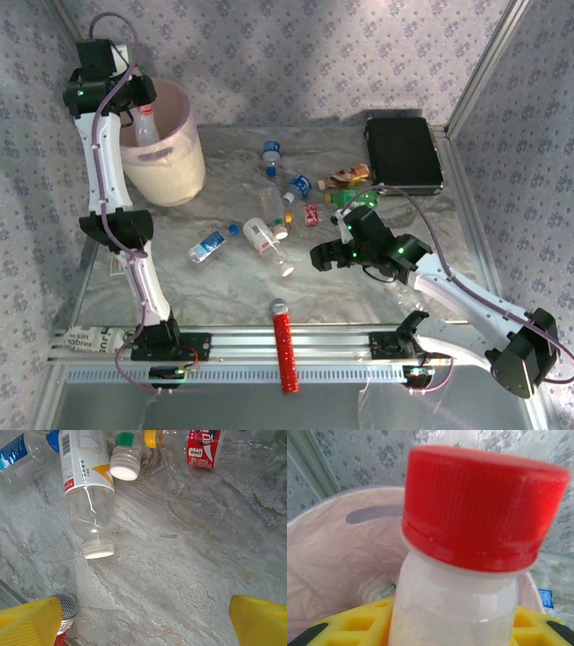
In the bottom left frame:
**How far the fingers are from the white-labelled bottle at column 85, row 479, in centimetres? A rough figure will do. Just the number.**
18

